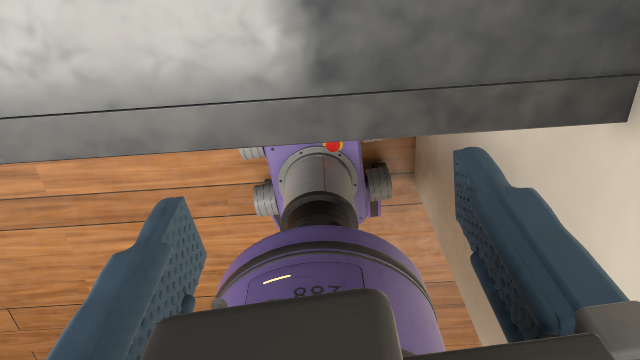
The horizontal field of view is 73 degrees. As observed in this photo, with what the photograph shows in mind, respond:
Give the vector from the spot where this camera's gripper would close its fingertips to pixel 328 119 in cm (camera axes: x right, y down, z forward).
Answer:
(0.8, -7.0, 27.4)

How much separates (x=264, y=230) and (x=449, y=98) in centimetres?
128.4

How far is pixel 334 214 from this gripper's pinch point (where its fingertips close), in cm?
67.9

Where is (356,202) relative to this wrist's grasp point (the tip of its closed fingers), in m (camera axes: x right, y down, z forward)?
(0.092, 0.048, 0.949)

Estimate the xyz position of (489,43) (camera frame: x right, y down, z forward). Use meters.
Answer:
(0.157, -0.126, 0.401)

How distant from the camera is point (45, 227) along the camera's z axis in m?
1.609

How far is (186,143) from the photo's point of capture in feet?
1.451

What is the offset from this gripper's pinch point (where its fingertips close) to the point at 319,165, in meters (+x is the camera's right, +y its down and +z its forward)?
(-0.002, -0.042, 0.820)

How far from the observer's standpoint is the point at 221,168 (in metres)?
1.501

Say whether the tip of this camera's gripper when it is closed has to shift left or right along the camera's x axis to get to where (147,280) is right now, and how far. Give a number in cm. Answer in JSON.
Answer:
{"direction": "left", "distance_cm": 4.7}

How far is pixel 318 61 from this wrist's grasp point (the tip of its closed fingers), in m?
0.276

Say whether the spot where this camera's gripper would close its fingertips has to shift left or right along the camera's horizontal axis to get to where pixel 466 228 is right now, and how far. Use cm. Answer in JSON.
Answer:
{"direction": "right", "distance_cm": 4.9}

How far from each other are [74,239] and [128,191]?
0.323 meters

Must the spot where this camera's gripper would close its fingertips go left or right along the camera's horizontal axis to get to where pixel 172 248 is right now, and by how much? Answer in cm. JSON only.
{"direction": "left", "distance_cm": 4.8}

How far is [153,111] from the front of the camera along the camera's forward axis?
0.425 m

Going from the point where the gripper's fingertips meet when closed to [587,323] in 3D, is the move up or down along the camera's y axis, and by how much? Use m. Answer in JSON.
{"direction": "down", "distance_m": 0.017}

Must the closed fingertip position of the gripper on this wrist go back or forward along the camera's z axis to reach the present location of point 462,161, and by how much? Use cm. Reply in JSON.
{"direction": "back", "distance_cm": 1.9}

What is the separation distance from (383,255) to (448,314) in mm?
1439

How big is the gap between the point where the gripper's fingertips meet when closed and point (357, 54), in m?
0.279

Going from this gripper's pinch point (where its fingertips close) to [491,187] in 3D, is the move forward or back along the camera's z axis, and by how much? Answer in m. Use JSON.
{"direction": "back", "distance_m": 0.035}
